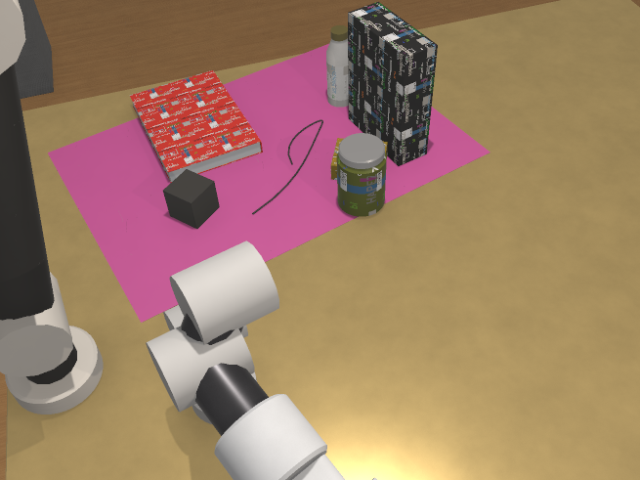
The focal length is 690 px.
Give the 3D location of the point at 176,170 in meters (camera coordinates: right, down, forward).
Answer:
(-0.238, -0.115, 1.130)

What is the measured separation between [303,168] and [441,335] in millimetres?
389

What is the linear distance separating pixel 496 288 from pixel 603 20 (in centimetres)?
76.6

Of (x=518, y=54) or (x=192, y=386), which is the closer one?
(x=192, y=386)

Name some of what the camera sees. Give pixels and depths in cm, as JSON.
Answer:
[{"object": "book", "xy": [194, 125], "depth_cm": 120.3}, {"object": "jar", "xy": [362, 174], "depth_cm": 99.9}, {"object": "cube", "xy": [192, 198], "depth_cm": 103.1}, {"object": "bottle", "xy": [337, 66], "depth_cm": 120.1}]

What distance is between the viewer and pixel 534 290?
37.95 inches

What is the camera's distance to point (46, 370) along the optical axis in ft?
2.64

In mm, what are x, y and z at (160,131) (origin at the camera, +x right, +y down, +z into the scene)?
(-279, -190, 1196)

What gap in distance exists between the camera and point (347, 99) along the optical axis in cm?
125.5

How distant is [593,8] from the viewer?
1.46 metres

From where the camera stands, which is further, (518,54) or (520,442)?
(518,54)

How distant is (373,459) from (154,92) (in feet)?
2.63

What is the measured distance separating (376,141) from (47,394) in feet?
1.86

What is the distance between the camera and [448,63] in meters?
1.35

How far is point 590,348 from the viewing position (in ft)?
2.95

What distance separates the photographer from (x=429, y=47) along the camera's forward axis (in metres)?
1.01

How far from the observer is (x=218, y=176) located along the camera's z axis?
114.8 cm
